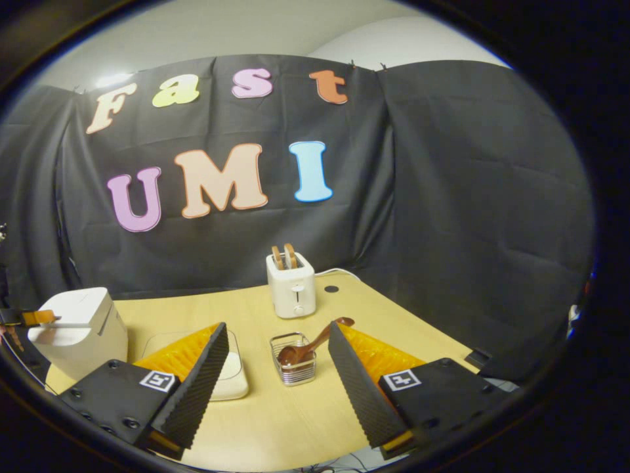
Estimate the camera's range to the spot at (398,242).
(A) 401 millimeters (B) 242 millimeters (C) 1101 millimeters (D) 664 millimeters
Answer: (C) 1101 millimeters
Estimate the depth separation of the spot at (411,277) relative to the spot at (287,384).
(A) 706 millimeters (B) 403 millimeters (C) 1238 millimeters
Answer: (A) 706 millimeters
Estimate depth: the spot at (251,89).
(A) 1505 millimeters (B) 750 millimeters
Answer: (B) 750 millimeters
